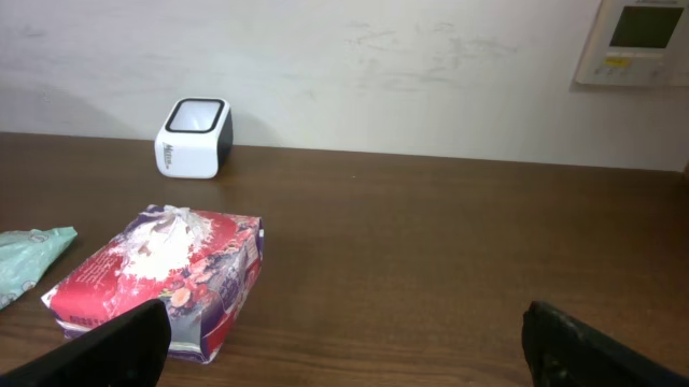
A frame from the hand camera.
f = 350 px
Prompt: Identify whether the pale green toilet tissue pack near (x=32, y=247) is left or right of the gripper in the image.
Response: Left.

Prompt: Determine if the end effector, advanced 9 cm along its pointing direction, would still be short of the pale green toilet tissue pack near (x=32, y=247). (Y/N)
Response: Y.

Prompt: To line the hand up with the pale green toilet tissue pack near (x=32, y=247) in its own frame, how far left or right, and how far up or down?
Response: Left: 29.3 cm / down: 11.2 cm.

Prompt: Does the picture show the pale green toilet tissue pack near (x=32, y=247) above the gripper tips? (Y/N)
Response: Y.

